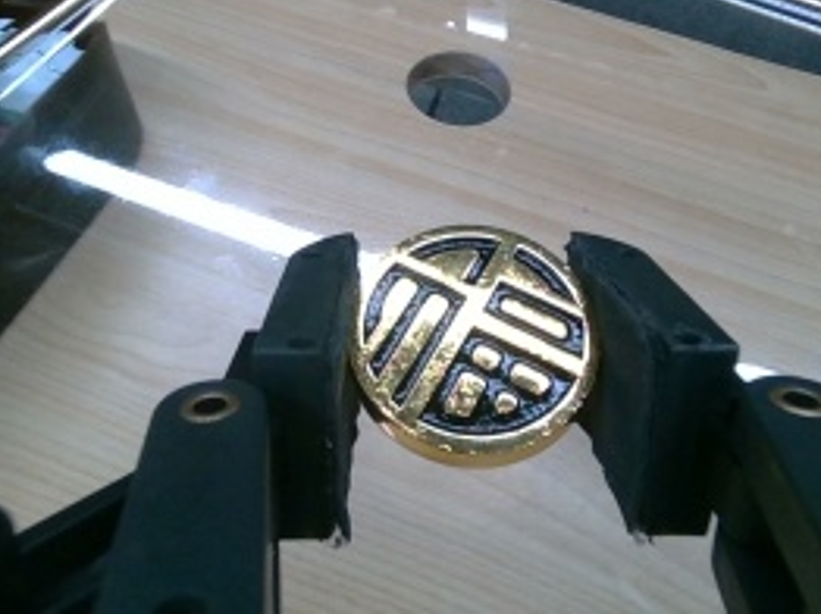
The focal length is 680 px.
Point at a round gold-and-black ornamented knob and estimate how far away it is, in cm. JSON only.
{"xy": [474, 339], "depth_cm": 8.8}
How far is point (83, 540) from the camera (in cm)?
6.2
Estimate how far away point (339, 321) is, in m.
0.08
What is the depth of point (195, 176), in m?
0.29
